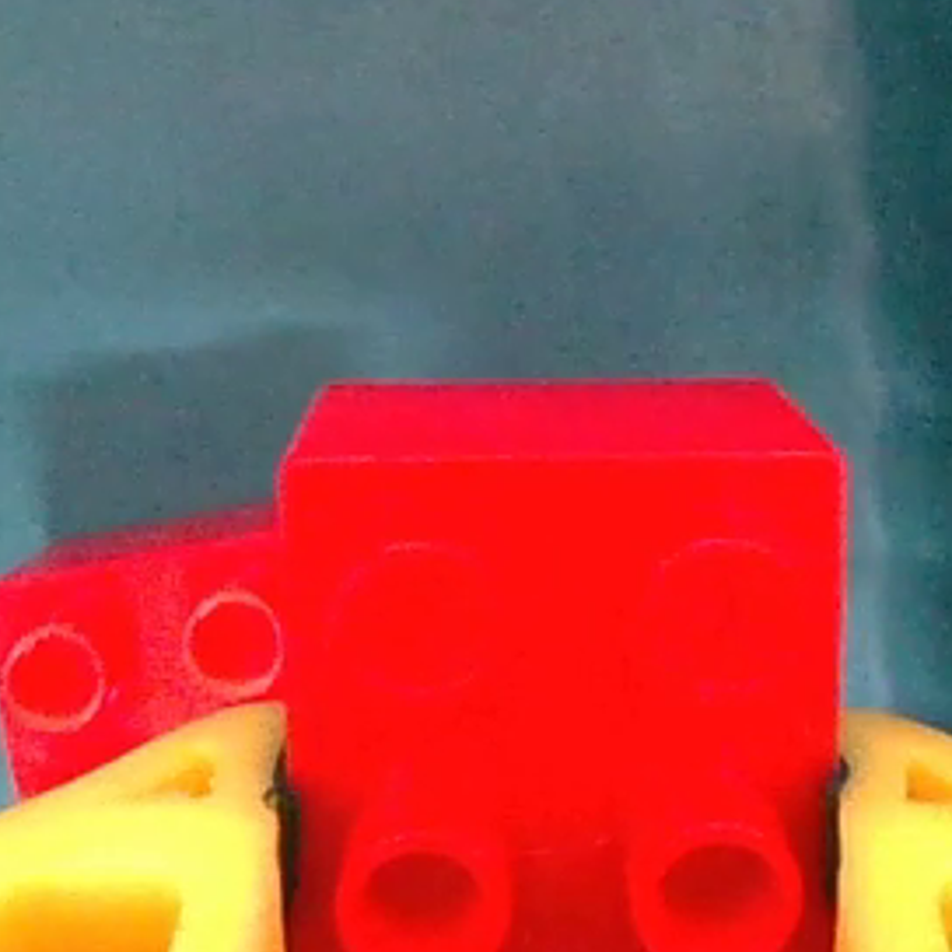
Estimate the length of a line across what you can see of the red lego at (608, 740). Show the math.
True span: about 3.0 cm
Opposite edges: (288, 740), (834, 740)
Apparent span = 834 - 288 = 546 px
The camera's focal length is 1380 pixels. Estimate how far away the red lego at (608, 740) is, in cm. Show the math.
Depth = focal length * true span / apparent span = 1380 * 3.0 / 546 = 7.6 cm
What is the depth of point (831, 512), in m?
0.07
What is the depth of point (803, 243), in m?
0.14
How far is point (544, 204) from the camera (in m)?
0.14
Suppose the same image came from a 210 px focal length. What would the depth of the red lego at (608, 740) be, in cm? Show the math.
Depth = focal length * true span / apparent span = 210 * 3.0 / 546 = 1.2 cm
